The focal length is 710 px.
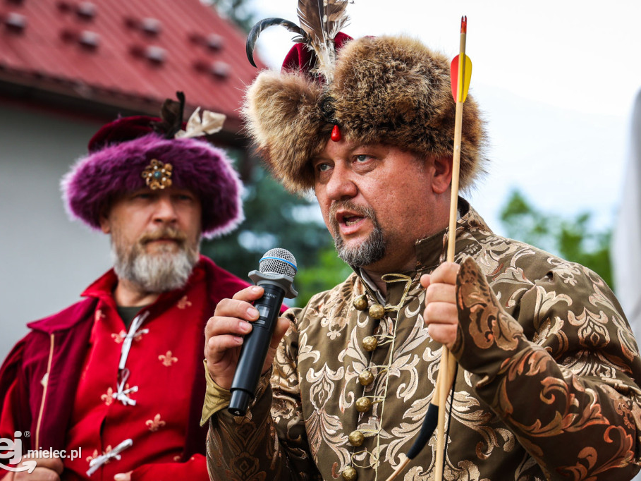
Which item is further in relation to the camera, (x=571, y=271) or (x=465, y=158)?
(x=465, y=158)

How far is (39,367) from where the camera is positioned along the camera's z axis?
3.43 m

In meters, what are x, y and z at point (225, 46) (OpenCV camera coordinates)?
(-1.11, -2.27, 8.35)

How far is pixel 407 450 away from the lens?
85.6 inches

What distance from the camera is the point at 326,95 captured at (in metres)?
2.50

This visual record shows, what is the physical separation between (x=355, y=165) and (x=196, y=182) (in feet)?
4.84

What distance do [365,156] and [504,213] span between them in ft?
69.9

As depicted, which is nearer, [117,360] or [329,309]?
[329,309]

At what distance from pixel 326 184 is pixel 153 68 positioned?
16.9 ft

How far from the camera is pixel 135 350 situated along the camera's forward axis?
3.40 metres

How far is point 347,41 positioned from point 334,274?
9.62 meters

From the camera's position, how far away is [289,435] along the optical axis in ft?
8.30

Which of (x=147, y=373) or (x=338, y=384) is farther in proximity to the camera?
(x=147, y=373)

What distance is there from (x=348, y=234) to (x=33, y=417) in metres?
1.87

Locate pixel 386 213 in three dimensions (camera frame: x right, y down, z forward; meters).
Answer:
(0.22, -0.09, 2.38)

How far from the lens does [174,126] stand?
151 inches

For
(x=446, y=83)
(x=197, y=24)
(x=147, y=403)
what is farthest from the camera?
(x=197, y=24)

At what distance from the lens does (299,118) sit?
2.49m

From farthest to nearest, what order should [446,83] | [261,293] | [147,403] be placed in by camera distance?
[147,403], [446,83], [261,293]

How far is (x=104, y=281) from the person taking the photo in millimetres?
3768

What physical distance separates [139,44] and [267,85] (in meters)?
5.32

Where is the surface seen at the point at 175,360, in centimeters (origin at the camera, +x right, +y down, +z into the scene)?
(-68, 56, 334)

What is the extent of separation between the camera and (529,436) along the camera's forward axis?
172 cm
